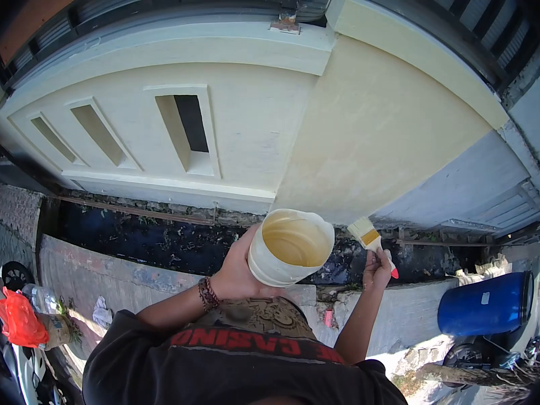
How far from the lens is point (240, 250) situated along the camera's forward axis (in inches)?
11.23

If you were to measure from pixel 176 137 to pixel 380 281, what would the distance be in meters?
0.864

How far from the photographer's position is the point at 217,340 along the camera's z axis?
0.199 meters

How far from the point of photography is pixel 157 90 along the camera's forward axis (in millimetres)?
470

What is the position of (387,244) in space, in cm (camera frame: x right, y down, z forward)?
(115.4, 41.1, 178.7)

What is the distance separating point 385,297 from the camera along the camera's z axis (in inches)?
51.28

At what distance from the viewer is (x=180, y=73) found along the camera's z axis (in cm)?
41.8

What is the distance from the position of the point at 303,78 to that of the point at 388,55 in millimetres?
216

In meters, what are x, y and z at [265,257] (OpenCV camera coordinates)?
(-0.005, 0.060, 0.220)

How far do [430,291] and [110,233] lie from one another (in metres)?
2.888

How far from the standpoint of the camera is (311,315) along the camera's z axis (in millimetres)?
1227

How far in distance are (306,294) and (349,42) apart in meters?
1.364

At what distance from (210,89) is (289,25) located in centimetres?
27.7

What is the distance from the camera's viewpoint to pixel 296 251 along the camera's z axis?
1.050 ft

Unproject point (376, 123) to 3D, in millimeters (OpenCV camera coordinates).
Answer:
(322, -239, 539)

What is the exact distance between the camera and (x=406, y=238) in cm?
159.3

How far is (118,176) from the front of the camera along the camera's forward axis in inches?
39.32

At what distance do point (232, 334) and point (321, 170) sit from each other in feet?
2.409
